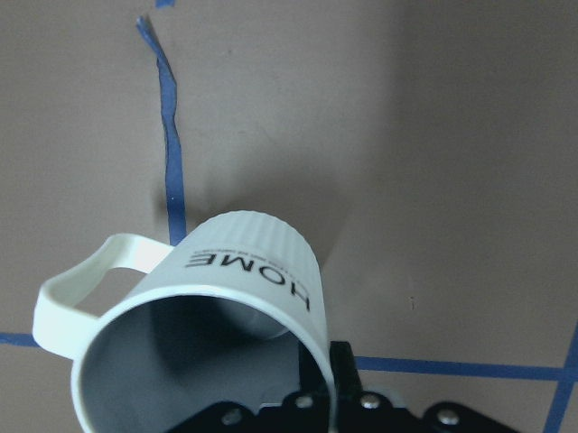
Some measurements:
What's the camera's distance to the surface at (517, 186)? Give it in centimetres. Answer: 22.1
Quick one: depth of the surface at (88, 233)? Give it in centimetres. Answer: 24.5
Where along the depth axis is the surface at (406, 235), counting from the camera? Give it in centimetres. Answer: 23.4
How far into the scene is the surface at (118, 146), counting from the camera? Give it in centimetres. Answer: 22.7
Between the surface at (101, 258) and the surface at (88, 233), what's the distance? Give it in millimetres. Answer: 67
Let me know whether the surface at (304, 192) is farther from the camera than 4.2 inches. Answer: yes
